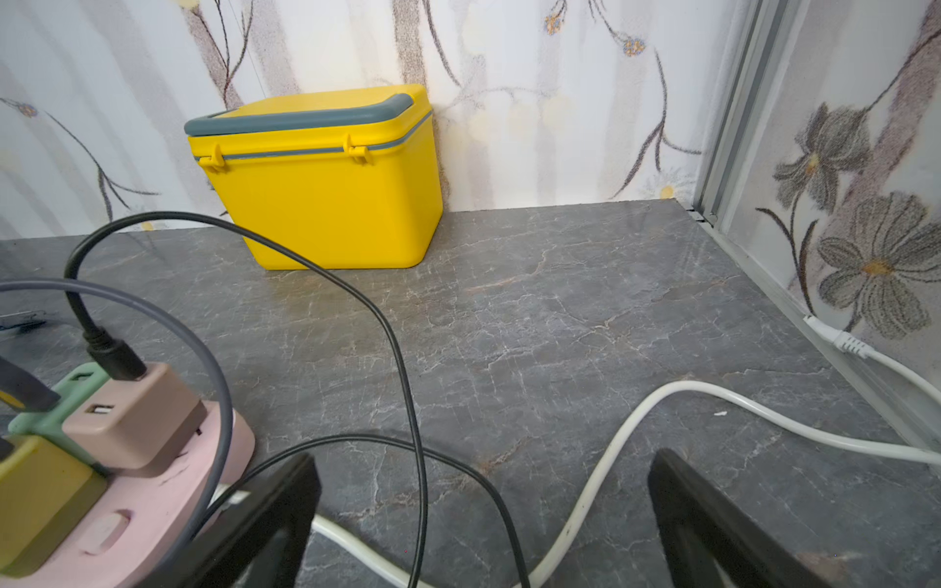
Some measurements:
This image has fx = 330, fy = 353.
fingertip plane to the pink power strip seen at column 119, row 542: 2.8cm
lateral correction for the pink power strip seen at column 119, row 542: left
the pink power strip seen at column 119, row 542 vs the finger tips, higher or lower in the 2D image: lower
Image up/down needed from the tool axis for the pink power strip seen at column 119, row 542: down
